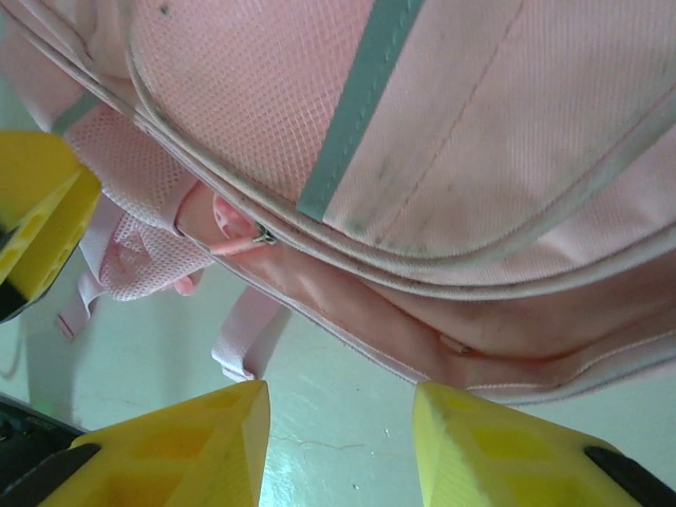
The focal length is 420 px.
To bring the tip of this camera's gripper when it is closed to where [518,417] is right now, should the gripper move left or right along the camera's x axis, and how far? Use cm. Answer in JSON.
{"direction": "right", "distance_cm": 3.1}

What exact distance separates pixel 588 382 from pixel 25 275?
0.714ft

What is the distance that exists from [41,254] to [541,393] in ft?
0.663

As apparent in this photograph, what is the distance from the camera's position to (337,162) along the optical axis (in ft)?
0.389

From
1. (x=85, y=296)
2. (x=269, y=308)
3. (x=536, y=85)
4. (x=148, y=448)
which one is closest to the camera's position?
(x=148, y=448)

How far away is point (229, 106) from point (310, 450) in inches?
8.57

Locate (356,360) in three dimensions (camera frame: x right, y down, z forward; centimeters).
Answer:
(1.1, 6.0, 23.1)

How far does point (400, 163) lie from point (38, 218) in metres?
0.118

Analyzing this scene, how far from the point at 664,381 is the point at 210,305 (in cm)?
24.1

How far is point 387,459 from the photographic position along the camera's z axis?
23.8 cm

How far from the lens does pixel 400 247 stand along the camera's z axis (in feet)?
0.393

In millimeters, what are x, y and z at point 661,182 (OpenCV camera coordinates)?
(75, -17, 95)

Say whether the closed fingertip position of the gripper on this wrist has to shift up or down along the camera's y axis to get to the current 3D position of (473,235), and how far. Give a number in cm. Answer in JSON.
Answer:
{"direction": "up", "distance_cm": 3.9}

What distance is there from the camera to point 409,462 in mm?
231

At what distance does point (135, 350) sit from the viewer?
0.321 meters

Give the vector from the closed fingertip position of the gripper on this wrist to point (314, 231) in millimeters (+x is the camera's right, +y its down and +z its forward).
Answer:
(-8, -40, 34)

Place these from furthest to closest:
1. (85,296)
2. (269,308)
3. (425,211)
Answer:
(85,296)
(269,308)
(425,211)

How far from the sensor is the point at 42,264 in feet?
0.594

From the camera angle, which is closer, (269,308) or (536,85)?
(536,85)

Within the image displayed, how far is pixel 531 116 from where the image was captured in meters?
0.095

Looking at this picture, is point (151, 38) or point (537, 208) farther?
point (151, 38)

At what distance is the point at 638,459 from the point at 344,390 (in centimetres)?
14.1

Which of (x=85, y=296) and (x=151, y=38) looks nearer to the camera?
(x=151, y=38)

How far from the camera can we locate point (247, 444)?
7.5 centimetres

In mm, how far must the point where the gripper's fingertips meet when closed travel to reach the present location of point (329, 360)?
148

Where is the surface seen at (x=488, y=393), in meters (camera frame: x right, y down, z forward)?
(0.047, 0.044, 0.128)

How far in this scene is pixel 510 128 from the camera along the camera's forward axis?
98 millimetres
